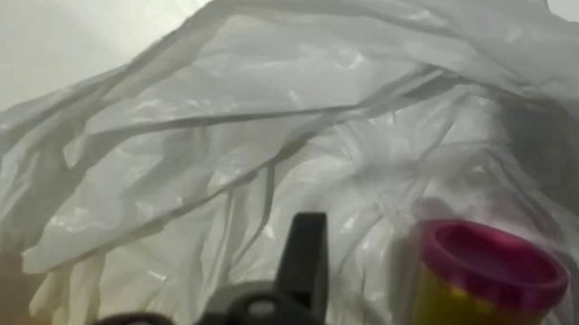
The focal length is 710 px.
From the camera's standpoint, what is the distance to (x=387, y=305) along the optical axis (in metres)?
0.262

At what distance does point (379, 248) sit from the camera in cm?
25.9

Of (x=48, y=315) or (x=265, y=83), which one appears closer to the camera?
(x=265, y=83)

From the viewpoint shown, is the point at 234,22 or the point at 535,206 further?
the point at 535,206

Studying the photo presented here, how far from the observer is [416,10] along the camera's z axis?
0.186 metres

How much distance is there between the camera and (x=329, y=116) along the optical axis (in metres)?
0.235

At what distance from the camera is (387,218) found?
25.4cm

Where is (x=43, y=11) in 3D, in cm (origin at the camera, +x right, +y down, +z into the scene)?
(-8.9, -5.6, 27.4)

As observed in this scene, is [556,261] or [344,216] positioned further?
[344,216]

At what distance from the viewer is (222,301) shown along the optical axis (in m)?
0.269

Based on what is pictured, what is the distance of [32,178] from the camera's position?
0.233 metres

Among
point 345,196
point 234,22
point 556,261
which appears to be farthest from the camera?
point 345,196

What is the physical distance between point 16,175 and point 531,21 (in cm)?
16.0

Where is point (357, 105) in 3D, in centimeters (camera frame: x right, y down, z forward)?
(2.1, -1.8, 22.0)

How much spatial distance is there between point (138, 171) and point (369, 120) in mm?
79

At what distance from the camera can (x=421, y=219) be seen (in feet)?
0.821

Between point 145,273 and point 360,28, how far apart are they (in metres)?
0.129

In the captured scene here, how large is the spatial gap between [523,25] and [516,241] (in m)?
0.089

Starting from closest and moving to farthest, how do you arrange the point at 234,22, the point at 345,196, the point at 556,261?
the point at 234,22, the point at 556,261, the point at 345,196

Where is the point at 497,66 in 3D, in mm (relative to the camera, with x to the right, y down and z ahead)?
(59, -27, 193)

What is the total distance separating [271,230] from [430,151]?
6.6 centimetres

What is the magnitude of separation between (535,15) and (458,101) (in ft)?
0.177

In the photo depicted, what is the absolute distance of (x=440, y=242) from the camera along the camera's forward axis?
0.231 metres
